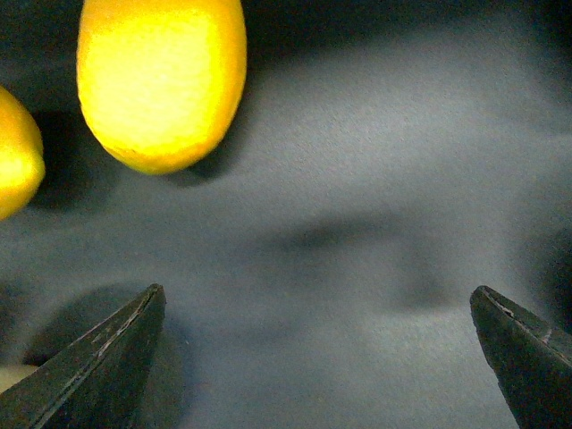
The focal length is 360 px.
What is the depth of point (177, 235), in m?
0.170
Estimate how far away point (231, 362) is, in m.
0.168
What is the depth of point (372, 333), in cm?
16.0
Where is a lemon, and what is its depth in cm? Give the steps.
Pixel: (162, 80)
Edges: (77, 87), (243, 87)
Apparent span = 243 - 77 = 166 px
Real span: about 6.1 cm
Depth = focal length * real span / apparent span = 360 * 6.1 / 166 = 13.2 cm
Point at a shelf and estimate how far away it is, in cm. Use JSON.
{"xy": [375, 179], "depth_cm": 15.9}
